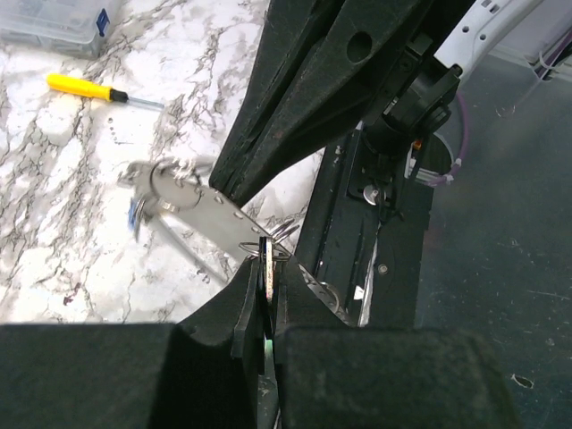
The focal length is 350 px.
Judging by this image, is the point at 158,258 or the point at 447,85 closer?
the point at 447,85

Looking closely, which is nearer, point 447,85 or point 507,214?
point 447,85

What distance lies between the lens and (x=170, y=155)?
43.7 cm

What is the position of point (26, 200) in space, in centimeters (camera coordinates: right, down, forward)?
(-29.3, -2.0, 38.7)

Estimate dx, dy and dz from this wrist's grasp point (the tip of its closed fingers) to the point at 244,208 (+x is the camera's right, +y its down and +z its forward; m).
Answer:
(-0.047, -0.031, 0.276)

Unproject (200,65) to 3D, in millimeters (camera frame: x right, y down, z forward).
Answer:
(-127, -220, 500)

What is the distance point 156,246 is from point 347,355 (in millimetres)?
389

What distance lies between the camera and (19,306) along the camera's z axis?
0.345 meters

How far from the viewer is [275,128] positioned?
13.3 cm

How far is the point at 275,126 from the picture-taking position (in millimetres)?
132

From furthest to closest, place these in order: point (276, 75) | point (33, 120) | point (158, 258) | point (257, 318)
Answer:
point (33, 120) > point (158, 258) > point (276, 75) > point (257, 318)

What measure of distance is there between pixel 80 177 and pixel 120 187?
47 mm

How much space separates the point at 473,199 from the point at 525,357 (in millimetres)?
204

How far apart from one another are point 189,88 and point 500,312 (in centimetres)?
49.5

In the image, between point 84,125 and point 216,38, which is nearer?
point 84,125

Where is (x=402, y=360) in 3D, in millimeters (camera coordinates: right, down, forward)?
(10, 13, 32)

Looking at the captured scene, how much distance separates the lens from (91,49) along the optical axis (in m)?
0.457

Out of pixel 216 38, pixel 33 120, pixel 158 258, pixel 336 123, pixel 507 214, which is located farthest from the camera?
pixel 216 38

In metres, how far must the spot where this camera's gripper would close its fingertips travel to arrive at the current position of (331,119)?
0.069

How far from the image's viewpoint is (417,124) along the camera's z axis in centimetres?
37.2

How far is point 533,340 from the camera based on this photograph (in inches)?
16.30

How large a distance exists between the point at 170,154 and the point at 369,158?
0.259 meters

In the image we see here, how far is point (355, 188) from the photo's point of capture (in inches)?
17.81

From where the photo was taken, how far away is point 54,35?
43.9 cm

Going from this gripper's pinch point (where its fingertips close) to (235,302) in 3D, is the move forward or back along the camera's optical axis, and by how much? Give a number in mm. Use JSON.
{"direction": "back", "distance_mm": 56}

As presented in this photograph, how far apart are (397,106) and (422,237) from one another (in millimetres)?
169

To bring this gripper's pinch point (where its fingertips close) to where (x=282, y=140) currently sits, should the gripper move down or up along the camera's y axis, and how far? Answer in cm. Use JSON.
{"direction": "up", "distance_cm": 4.9}
